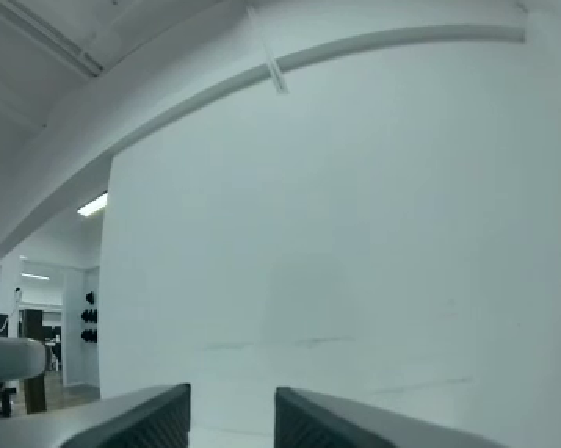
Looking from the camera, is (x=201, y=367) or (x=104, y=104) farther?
(x=104, y=104)

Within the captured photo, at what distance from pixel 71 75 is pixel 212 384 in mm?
3090

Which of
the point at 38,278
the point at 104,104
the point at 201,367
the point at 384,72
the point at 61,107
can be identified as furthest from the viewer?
the point at 38,278

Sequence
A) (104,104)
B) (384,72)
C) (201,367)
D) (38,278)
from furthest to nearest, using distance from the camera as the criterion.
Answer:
1. (38,278)
2. (104,104)
3. (384,72)
4. (201,367)

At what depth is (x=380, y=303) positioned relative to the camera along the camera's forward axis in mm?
600

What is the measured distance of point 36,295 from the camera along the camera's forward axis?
2695mm

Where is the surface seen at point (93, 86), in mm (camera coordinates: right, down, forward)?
(-1657, -1391, 1700)

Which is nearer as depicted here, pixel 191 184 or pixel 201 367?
pixel 201 367

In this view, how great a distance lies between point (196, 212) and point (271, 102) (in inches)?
21.53

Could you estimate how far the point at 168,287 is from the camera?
787mm

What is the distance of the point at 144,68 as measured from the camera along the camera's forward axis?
4.619 ft

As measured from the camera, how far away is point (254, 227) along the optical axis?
777 millimetres

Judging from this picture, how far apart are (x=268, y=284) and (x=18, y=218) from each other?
2.694 metres

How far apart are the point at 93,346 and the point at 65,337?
23.54 inches

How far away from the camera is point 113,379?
70.6 centimetres

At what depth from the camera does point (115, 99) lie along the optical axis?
4.579ft

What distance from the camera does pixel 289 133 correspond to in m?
0.875

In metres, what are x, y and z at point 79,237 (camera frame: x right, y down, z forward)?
(-3.801, 0.103, 3.514)

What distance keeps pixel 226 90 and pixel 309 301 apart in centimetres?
100.1

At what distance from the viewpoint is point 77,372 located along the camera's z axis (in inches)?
104.98

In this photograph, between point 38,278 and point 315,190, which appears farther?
point 38,278

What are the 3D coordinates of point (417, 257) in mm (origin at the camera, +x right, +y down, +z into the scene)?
(377, 80, 617)

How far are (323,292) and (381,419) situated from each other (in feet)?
1.975
